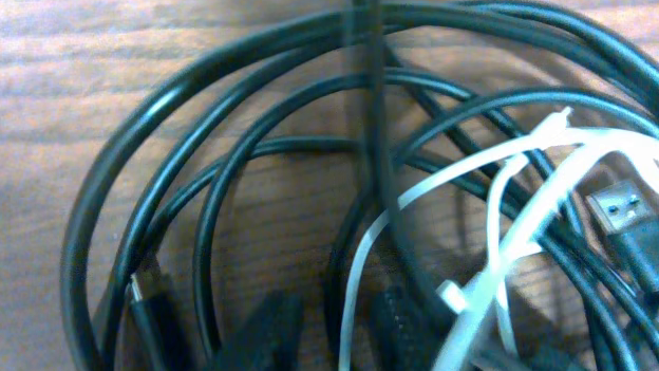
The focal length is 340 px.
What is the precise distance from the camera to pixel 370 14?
0.10 metres

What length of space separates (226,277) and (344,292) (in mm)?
34

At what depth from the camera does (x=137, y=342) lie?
9.4 centimetres

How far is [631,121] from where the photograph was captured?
0.10 metres

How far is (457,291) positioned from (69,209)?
11.5 cm

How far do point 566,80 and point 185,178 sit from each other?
129mm

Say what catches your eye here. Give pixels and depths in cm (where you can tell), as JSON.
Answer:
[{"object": "black cables", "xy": [150, 132]}, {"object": "white cable", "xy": [508, 165]}, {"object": "small metal plug", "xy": [621, 210], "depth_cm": 10.5}]

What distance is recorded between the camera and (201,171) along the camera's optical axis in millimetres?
102

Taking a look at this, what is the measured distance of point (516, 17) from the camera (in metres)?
0.10

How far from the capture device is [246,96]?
0.10 m

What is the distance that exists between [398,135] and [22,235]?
11.4 cm

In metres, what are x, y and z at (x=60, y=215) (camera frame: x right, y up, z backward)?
(-0.078, -0.009, -0.099)

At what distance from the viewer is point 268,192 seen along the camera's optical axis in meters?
0.10

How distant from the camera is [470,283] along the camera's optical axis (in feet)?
0.33

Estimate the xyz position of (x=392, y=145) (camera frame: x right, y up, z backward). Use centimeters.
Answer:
(2.0, 1.2, -10.6)
